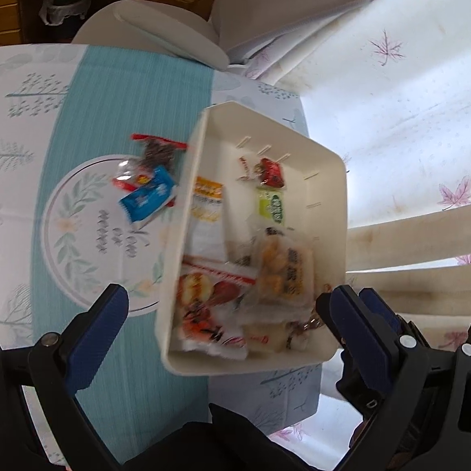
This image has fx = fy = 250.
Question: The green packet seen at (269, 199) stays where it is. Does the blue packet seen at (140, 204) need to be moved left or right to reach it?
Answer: right

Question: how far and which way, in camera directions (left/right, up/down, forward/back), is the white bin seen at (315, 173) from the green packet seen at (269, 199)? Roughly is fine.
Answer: right by 9 centimeters, up by 5 centimeters, forward by 5 centimeters

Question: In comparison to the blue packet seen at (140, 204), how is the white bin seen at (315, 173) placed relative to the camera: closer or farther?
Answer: farther

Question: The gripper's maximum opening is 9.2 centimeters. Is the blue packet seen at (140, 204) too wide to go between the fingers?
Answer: no

